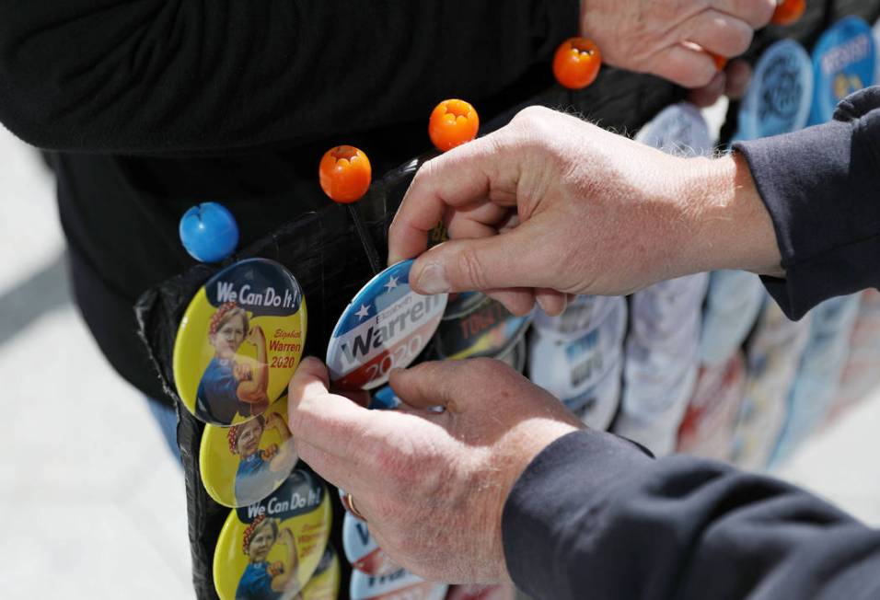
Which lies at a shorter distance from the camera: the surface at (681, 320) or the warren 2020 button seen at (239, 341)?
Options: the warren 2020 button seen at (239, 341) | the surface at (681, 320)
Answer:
the warren 2020 button seen at (239, 341)
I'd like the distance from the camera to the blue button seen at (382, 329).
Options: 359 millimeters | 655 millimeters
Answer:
655 millimeters
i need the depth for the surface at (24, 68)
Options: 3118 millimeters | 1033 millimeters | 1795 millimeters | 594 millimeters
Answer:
594 millimeters
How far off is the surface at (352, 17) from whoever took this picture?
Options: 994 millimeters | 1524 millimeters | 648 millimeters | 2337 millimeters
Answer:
648 millimeters
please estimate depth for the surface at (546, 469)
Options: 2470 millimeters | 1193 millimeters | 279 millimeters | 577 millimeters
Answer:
577 millimeters
